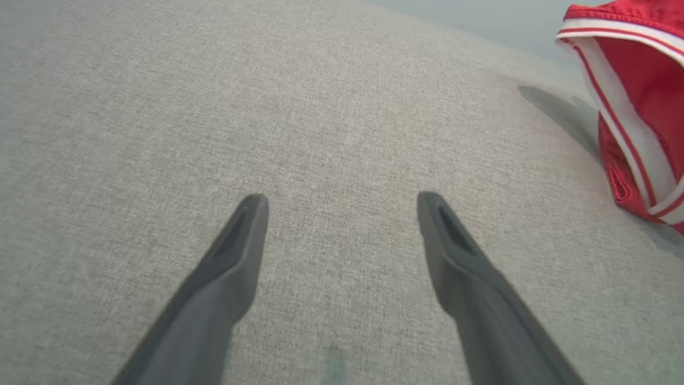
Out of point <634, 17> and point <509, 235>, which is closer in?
Point <509, 235>.
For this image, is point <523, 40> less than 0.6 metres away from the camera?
No.
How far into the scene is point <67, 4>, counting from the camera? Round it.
~0.26 metres.
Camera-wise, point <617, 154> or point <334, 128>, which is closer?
Point <334, 128>.
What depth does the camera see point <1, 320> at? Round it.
~0.14 metres.
